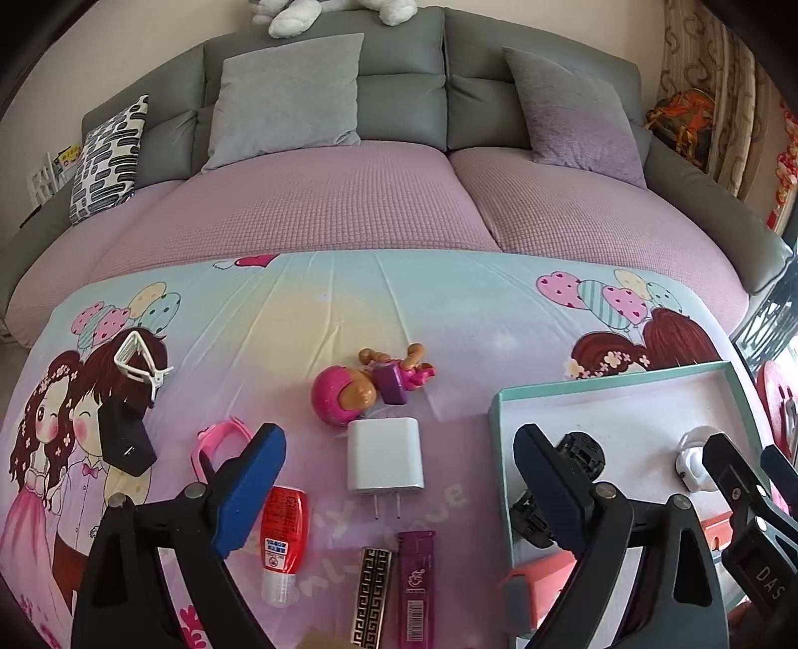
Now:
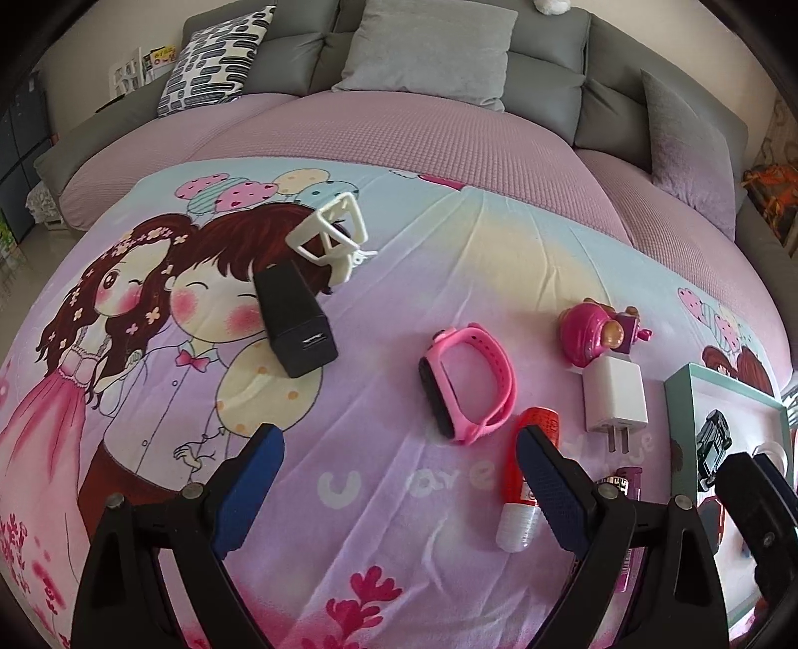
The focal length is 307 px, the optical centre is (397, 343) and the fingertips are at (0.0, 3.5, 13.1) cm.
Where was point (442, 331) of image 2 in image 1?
[204, 430]
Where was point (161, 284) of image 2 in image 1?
[67, 416]
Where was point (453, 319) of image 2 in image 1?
[226, 412]
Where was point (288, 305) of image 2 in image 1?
[107, 431]
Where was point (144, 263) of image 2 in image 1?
[56, 398]
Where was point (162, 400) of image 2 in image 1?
[80, 499]
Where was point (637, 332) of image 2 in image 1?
[407, 379]
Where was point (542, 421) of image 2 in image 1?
[280, 499]
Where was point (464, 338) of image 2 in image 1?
[227, 429]
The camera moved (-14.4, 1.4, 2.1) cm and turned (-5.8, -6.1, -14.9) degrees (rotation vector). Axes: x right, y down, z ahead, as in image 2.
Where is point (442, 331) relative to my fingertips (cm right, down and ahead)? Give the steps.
In image 1: (204, 430)
Lens distortion: too large to triangulate
Depth ≈ 16.7 cm
Right of the camera = (x - centre x) * depth / focal length = (442 - 397) * 16.7 / 307 = 2.4 cm
Down from the camera = (y - centre y) * depth / focal length = (331 - 343) * 16.7 / 307 = -0.7 cm
From the fingertips = (right, down, depth) - fingertips = (2.4, -0.7, 16.7) - (0.0, 3.5, 13.1) = (2.4, -4.2, 3.6) cm
Between the fingers? no
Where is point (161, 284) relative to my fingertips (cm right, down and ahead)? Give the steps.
In image 1: (67, 416)
Lens distortion: too large to triangulate
Depth ≈ 18.3 cm
Right of the camera ≈ -18.4 cm
Down from the camera ≈ -4.6 cm
From the fingertips = (right, down, depth) - fingertips = (-18.4, -4.6, 18.3) - (0.0, 3.5, 13.1) = (-18.4, -8.1, 5.2) cm
Between the fingers? no
